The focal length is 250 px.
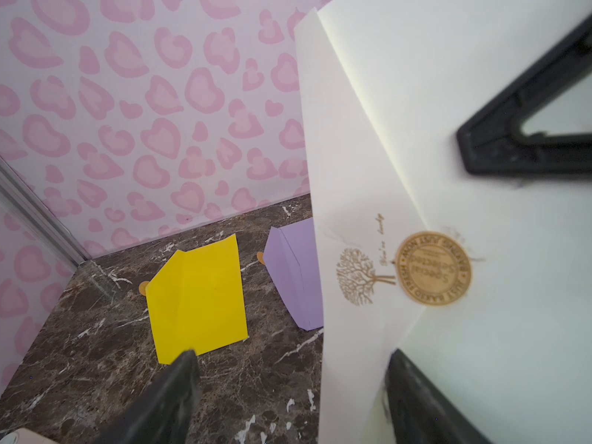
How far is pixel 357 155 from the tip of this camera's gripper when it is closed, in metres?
0.08

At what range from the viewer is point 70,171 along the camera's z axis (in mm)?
479

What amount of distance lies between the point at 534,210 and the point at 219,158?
0.53 meters

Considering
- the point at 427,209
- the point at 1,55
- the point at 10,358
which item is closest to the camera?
the point at 427,209

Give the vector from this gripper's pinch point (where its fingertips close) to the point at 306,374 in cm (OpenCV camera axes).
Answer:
(1.5, 12.4, 20.9)

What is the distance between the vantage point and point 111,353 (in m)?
0.37

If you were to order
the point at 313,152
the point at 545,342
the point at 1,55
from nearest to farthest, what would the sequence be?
the point at 545,342, the point at 313,152, the point at 1,55

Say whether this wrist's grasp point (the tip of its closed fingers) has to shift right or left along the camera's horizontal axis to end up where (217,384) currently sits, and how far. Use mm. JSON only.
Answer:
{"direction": "left", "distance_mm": 97}

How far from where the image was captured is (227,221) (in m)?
0.57

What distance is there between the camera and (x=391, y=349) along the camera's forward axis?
88 millimetres

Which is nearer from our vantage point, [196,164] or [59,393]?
[59,393]

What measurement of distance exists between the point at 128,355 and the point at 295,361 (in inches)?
9.92

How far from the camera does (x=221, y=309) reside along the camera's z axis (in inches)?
15.45

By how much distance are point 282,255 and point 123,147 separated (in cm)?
37.1

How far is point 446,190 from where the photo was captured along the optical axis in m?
0.09

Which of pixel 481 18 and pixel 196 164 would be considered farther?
pixel 196 164

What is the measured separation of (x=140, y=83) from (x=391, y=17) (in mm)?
478

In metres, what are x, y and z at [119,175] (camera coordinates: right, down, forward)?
(-0.367, -0.089, 0.504)

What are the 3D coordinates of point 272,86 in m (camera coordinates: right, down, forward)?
(-0.048, -0.246, 0.481)

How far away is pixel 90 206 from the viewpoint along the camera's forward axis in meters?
0.53

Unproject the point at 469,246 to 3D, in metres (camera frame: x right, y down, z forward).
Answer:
(0.055, 0.007, 0.080)

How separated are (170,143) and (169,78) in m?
0.11

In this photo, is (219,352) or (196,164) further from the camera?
(196,164)

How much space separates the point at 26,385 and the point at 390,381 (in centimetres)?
53.3

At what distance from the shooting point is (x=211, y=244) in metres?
0.51

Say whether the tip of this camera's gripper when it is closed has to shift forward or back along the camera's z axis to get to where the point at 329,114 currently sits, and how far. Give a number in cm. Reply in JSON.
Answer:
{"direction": "forward", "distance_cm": 2.4}

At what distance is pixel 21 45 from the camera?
0.37 m
